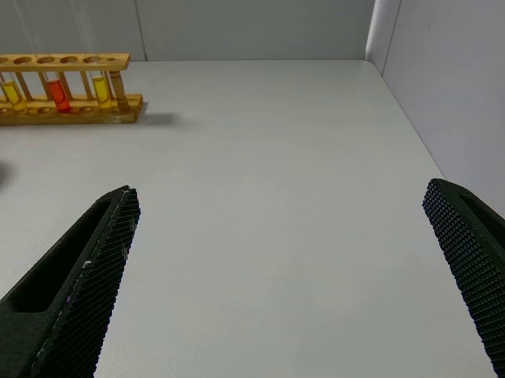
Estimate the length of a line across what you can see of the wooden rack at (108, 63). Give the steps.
Real span ≈ 9.3 cm
Opposite edges: (6, 55), (7, 124)
Apparent span = √((7 - 6)² + (124 - 55)²) = 69 px
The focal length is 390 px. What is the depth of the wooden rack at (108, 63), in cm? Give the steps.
Depth = focal length · real span / apparent span = 390 · 9.3 / 69 = 52.6 cm
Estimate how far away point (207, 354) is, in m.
0.292
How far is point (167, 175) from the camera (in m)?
0.459
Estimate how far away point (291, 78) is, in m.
0.649
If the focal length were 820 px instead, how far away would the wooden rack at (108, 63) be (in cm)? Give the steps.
Depth = focal length · real span / apparent span = 820 · 9.3 / 69 = 110.5 cm
